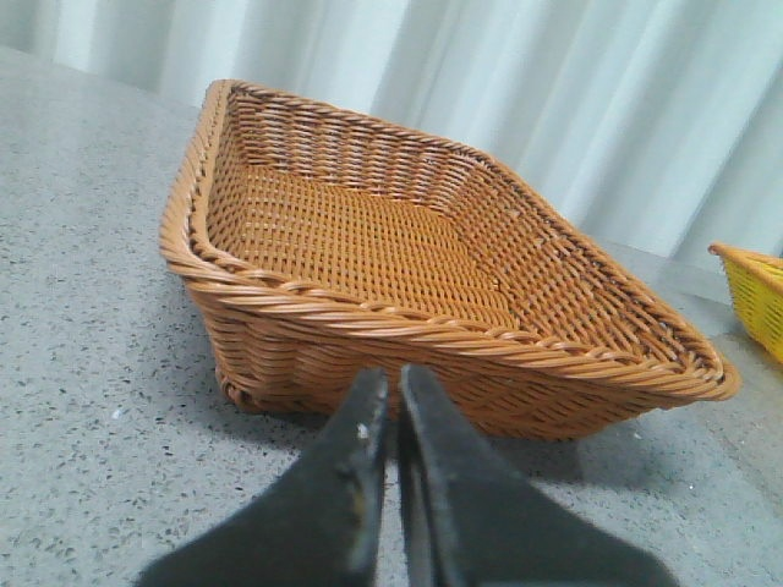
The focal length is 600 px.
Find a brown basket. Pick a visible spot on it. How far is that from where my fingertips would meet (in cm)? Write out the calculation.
Where the fingertips would meet: pixel (390, 440), depth ≈ 11.6 cm
Brown basket: pixel (338, 241), depth ≈ 37.6 cm
Ahead = object depth − fingertip depth = 37.6 − 11.6 = 26.0 cm
Right of the fingertips ≈ -3.3 cm
Down from the fingertips ≈ -5.0 cm
Total distance = √(ahead² + right² + down²) = √(26.0² + (-3.3)² + (-5.0)²) = 26.7 cm
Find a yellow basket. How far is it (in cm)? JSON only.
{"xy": [754, 274], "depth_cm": 49.9}
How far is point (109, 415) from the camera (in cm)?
20.4
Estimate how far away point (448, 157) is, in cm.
50.7
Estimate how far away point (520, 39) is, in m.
0.625
